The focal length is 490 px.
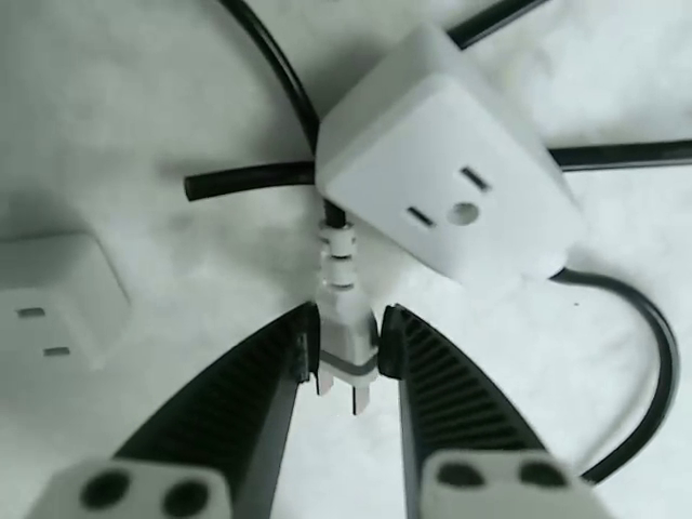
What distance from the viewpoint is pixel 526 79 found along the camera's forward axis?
0.322ft

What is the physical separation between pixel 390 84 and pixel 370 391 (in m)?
0.096

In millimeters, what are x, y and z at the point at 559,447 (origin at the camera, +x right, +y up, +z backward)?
(70, -61, -157)

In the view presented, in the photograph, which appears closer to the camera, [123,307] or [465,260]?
[465,260]

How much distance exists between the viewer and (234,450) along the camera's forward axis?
0.282ft

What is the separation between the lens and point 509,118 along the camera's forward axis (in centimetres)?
8.8

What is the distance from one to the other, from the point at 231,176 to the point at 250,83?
0.019 m

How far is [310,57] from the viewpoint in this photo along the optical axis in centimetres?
9.8

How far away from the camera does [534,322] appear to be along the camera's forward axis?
13.1 centimetres

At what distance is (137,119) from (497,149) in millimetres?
75

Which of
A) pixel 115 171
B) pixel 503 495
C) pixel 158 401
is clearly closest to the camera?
pixel 503 495

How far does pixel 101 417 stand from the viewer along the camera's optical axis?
6.31 inches

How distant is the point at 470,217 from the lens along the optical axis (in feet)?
0.295

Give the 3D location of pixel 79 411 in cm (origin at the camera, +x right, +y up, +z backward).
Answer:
(-8.4, -5.1, -15.9)

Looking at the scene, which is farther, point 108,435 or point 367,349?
point 108,435

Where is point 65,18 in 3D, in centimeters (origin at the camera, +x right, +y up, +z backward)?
(-5.4, 4.6, -9.6)

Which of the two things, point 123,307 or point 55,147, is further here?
point 123,307

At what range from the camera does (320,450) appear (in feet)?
0.539

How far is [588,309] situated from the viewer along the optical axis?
5.03 inches

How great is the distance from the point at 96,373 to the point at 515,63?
14.1 centimetres

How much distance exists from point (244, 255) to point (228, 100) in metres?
0.039

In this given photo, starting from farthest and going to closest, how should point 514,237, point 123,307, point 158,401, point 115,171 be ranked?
1. point 158,401
2. point 123,307
3. point 115,171
4. point 514,237

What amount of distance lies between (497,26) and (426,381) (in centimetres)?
7.0
